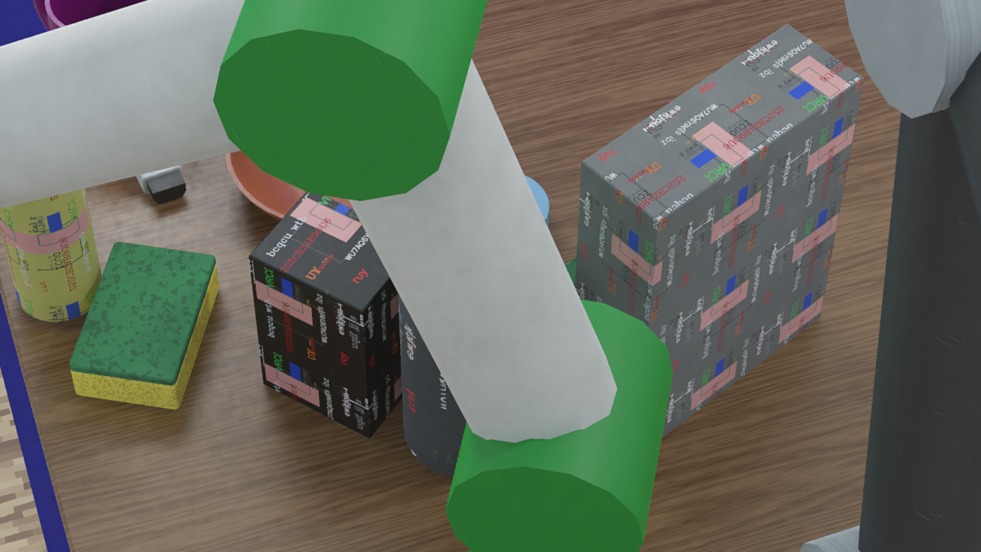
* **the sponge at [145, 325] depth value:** 4.5 feet
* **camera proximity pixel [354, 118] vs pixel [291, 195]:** pixel [354, 118]
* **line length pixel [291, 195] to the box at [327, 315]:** 0.7 feet
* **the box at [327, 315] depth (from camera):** 4.3 feet
